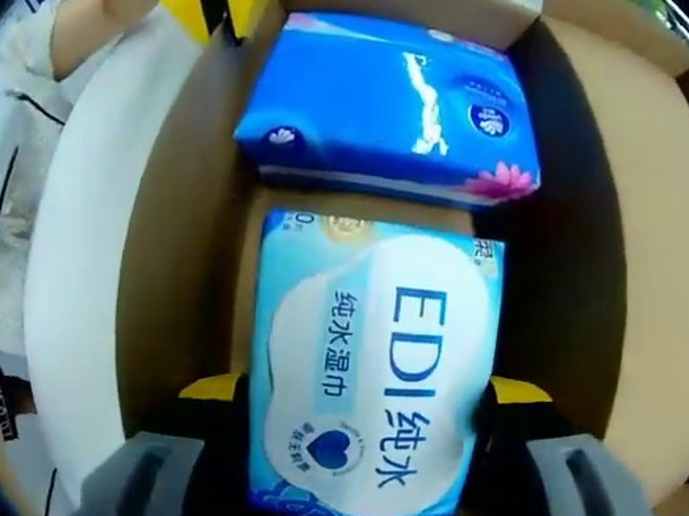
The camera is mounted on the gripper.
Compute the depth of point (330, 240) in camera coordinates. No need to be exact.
91 mm
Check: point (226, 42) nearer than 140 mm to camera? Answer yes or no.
yes
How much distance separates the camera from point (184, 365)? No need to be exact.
91 mm
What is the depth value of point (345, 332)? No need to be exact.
81 mm
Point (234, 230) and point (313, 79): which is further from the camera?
point (234, 230)
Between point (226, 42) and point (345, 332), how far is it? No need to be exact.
113 mm
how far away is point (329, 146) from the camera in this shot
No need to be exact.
99 mm
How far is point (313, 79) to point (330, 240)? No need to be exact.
70 mm
